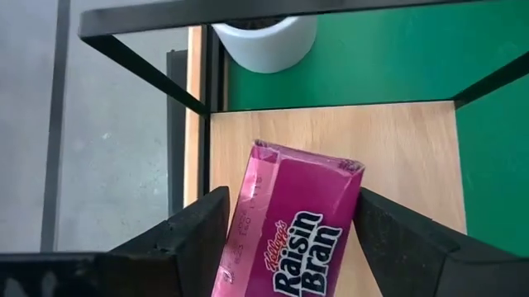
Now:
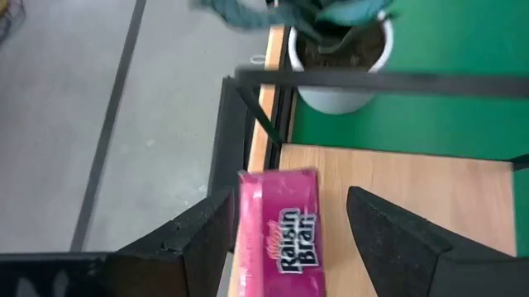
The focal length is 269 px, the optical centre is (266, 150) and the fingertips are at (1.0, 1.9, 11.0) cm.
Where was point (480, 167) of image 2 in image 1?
[423, 111]
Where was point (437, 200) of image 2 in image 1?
[383, 155]
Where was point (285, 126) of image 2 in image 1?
[217, 95]
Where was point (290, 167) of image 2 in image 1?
[223, 139]
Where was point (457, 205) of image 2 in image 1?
[405, 160]
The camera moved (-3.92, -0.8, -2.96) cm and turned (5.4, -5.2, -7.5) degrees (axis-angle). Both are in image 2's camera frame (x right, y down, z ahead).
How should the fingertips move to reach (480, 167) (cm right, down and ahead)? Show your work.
In image 1: (423, 111)
Lens distortion: small
With the camera's turn undone = (423, 111) rotated by (-5.4, 5.2, 7.5) degrees = (459, 159)
Shift in x = 459 − 480 = -21 px
Pixels from centre = 459 − 266 = 193 px
Depth = (focal length × move right − pixels from centre × move ahead) / shift = (269 × (-3.92) − 193 × (-2.96)) / (-21) = (-1054.48 − (-571.28)) / (-21) = -483.2 / (-21) = 23.0 cm
Right of the camera ≈ 18.6 cm
Down from the camera ≈ 1.5 cm
Offset = (right, down, depth) − fingertips = (18.6, 1.5, 23.0) − (1.0, 1.9, 11.0) = (17.6, -0.4, 12.0) cm
Between the fingers? no
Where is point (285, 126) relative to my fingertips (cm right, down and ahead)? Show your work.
In image 1: (217, 95)
Lens distortion: small
With the camera's turn undone = (217, 95) rotated by (-5.4, 5.2, 7.5) degrees = (248, 117)
Shift in x = 248 − 285 = -37 px
Pixels from centre = 248 − 266 = -18 px
Depth = (focal length × move right − pixels from centre × move ahead) / shift = (269 × (-3.92) − (-18) × (-2.96)) / (-37) = (-1054.48 − 53.28) / (-37) = -1107.76 / (-37) = 29.9 cm
Right of the camera = (x − centre x) × depth / focal length = (285 − 266) × 29.9 / 269 = 2.1 cm
Down from the camera = (y − centre y) × depth / focal length = (126 − 150) × 29.9 / 269 = -2.7 cm
Offset = (right, down, depth) − fingertips = (2.1, -2.7, 29.9) − (1.0, 1.9, 11.0) = (1.1, -4.6, 18.9) cm
Between the fingers? no
